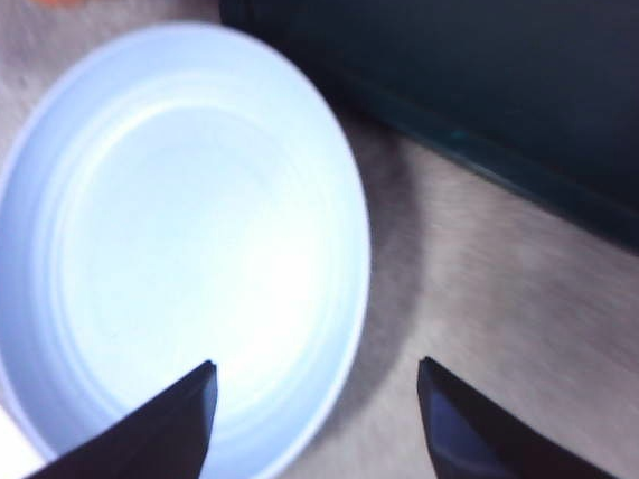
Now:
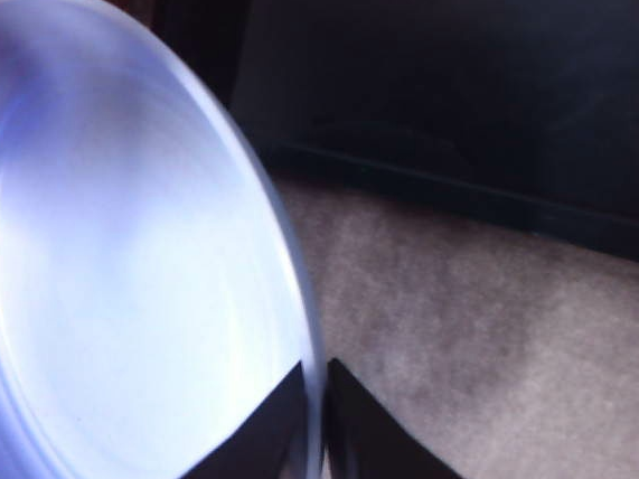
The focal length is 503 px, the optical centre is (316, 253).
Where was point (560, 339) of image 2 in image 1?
[604, 340]
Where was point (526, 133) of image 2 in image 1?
[632, 145]
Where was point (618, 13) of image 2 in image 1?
out of view
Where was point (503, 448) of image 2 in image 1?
hidden
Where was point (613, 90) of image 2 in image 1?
out of view
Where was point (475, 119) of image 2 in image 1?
[586, 117]
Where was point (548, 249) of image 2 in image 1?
[619, 256]
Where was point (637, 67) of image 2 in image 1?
out of view
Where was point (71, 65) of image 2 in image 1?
out of view
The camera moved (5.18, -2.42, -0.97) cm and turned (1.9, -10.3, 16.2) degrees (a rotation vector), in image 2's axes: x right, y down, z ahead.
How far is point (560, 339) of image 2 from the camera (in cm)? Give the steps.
Match in image 1: (604, 340)
Lens distortion: small
Corrected for the turn = (604, 340) rotated by (-1.9, 10.3, -16.2) degrees = (758, 260)
Disparity in x = 758 - 560 = 198 px
Pixels from centre = 758 - 316 = 442 px
Depth = (focal length · move right - pixels from centre · move ahead) / disparity = (503 · 5.18 - 442 · (-0.97)) / 198 = (2605.54 - (-428.74)) / 198 = 3034.28 / 198 = 15.3 cm
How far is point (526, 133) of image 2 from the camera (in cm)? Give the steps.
Match in image 1: (632, 145)
Lens distortion: small
Corrected for the turn = (632, 145) rotated by (-1.9, 10.3, -16.2) degrees = (721, 41)
Disparity in x = 721 - 526 = 195 px
Pixels from centre = 721 - 316 = 405 px
Depth = (focal length · move right - pixels from centre · move ahead) / disparity = (503 · 5.18 - 405 · (-0.97)) / 195 = (2605.54 - (-392.85)) / 195 = 2998.39 / 195 = 15.4 cm
